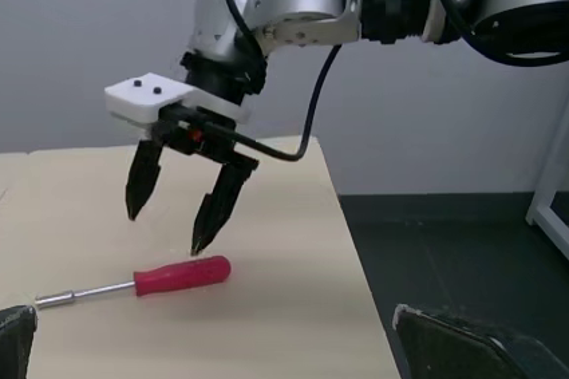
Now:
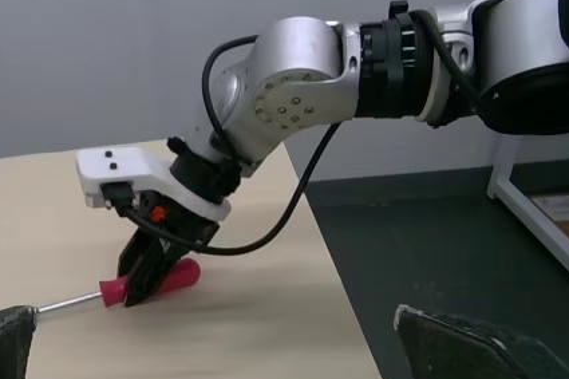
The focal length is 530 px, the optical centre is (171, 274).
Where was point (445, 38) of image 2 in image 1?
moved
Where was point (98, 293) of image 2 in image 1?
[131, 283]
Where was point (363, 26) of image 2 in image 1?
moved
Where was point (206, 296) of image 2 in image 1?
[237, 296]
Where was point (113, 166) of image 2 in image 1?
moved
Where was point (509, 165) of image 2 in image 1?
[551, 192]
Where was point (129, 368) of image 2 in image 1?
[158, 358]
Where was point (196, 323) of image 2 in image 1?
[225, 320]
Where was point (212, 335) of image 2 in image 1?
[240, 333]
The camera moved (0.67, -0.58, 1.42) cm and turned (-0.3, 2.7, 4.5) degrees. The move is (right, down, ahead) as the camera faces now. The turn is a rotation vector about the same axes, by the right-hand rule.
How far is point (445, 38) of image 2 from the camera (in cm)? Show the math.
Match in image 1: it moved, so can't triangulate
Depth by eye: about 29.1 cm
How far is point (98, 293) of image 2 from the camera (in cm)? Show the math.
Match in image 1: (131, 283)
Lens distortion: small
With the camera's turn undone = (131, 283) rotated by (0.3, -2.7, -4.5) degrees = (107, 284)
Shift in x = 107 - 98 = 9 px, too small to triangulate
Depth by eye: about 43.7 cm
